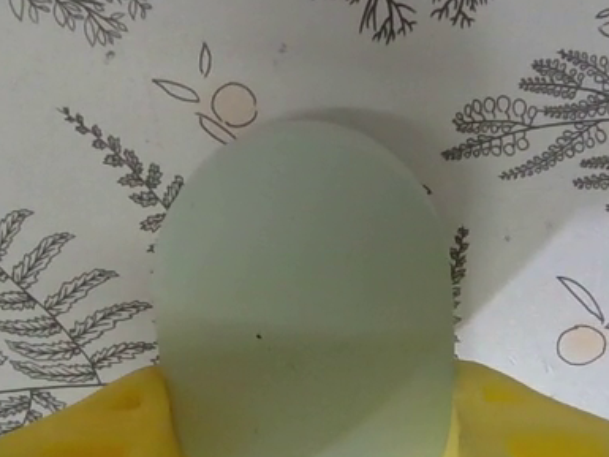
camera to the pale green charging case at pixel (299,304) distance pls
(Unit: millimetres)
84 mm.
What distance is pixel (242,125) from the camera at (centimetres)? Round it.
10 cm.
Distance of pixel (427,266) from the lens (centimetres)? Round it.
9 cm.
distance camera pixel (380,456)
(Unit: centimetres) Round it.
9 cm.
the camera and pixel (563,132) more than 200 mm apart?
No.
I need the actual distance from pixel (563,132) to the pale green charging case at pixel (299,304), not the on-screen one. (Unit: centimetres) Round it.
5 cm.
